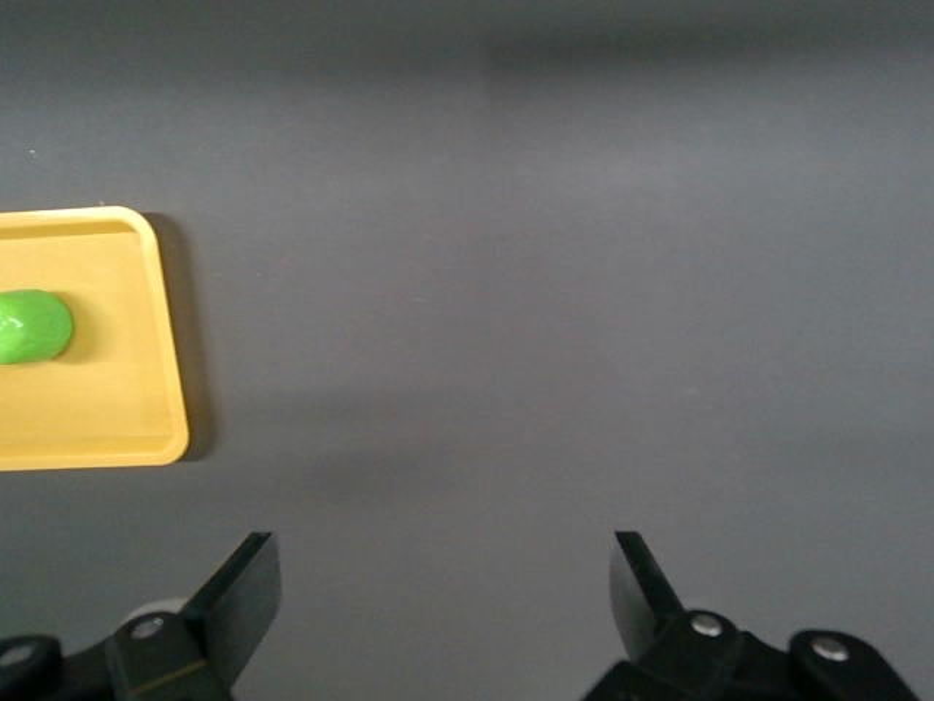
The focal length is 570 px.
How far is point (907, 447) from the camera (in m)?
0.58
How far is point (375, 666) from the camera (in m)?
0.66
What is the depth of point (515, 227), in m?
0.56
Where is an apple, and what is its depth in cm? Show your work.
Pixel: (32, 329)
Opposite edges: (37, 289), (37, 361)
Size in the image = 361 - 289 = 72 px
True size: about 7.2 cm
Depth = focal length * true size / size in the image = 570 * 7.2 / 72 = 57.0 cm
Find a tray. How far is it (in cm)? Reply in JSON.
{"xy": [146, 424], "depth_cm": 60.5}
